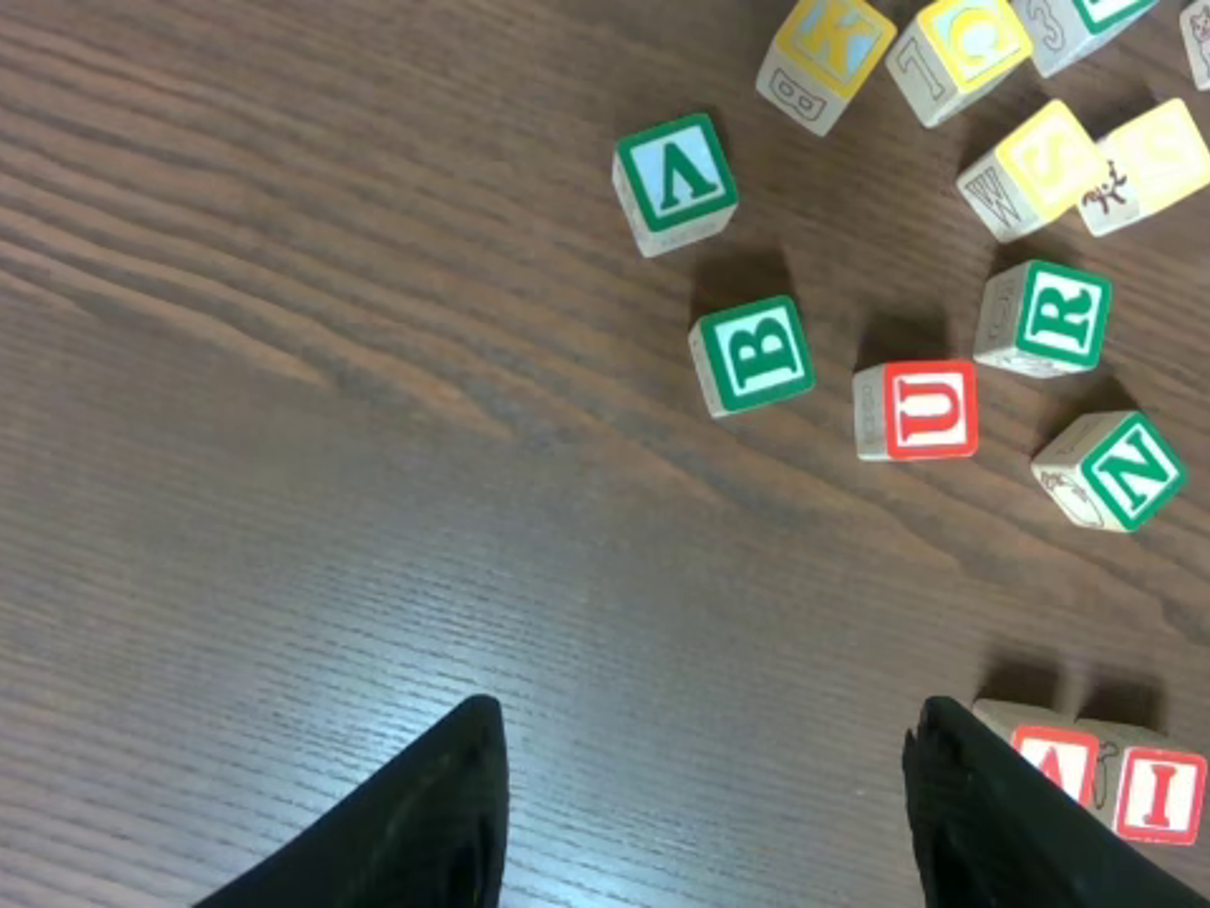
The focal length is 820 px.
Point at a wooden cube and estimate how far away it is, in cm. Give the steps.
Pixel: (1034, 175)
Endpoints: (1004, 138), (1063, 211)
Size in the image = sqrt((1063 - 1004)^2 + (211 - 138)^2) = 94 px
Actual size: about 3.0 cm
Depth = focal length * actual size / size in the image = 820 * 3.0 / 94 = 26.2 cm
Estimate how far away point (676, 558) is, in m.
0.275
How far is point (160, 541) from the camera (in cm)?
25.4
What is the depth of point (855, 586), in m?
0.283
